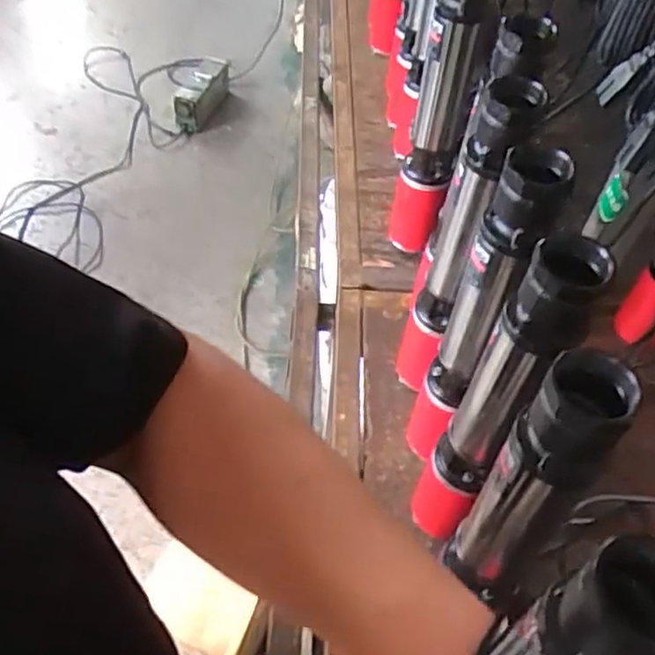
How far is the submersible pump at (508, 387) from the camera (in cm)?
61.3
